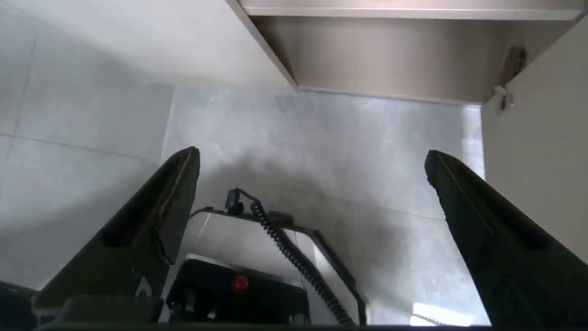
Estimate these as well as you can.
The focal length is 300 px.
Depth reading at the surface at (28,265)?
Its depth is about 61.5 centimetres.
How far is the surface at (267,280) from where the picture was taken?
Somewhere near 55.6 centimetres.
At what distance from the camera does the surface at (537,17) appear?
Somewhere near 32.9 centimetres.
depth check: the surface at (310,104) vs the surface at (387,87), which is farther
That would be the surface at (310,104).
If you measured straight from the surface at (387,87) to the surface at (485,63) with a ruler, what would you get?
Looks like 19.6 centimetres.
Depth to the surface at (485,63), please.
60.8 centimetres.
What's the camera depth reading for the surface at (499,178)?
Around 50.8 centimetres.
